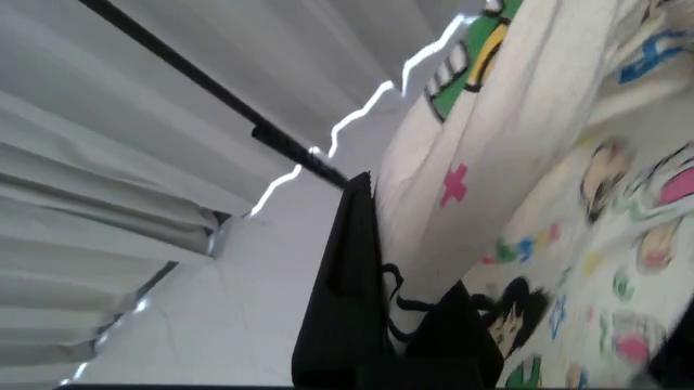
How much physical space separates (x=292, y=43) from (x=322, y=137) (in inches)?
17.34

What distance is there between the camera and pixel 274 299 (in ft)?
4.838

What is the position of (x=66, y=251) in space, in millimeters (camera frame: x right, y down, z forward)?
(-1255, 244, 1565)

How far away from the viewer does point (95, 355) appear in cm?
212.0

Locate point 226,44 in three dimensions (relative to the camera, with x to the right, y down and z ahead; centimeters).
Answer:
(-39.4, -50.7, 115.5)

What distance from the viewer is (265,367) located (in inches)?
54.17

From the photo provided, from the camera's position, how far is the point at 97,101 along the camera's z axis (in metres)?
1.129

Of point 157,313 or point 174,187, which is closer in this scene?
point 174,187

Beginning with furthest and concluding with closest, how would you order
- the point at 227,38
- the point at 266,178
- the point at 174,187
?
the point at 266,178 → the point at 174,187 → the point at 227,38

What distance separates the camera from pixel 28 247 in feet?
4.795

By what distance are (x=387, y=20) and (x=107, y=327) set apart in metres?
2.341

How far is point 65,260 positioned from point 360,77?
1561 mm

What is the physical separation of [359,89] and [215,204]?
83.5 cm

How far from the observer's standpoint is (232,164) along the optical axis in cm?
154.9

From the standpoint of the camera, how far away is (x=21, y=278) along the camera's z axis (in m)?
1.541

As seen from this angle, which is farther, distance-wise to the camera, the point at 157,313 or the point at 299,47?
the point at 157,313

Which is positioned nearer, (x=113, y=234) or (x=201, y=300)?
(x=113, y=234)

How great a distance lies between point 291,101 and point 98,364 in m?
1.987

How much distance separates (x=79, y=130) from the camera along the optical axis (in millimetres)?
1143

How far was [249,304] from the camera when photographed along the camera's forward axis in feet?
5.067

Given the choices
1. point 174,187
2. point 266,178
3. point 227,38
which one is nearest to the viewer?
point 227,38

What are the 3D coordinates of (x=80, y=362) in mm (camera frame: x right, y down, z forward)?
(-1597, 997, 2099)

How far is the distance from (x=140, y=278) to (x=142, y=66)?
49.46 inches
